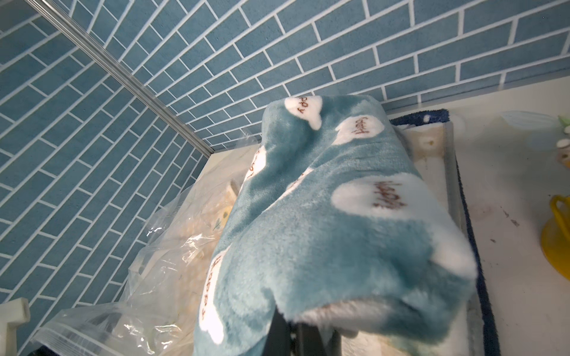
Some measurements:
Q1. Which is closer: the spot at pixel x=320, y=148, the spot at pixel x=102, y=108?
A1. The spot at pixel x=320, y=148

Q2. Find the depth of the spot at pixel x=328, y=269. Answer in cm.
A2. 7.3 centimeters

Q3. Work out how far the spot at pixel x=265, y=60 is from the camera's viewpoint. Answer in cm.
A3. 47.4 centimeters

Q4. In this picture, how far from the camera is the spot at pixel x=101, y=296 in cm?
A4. 60.8 centimeters

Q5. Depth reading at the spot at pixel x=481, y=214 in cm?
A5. 27.0 centimeters

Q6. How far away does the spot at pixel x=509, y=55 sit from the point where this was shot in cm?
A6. 31.3 centimeters

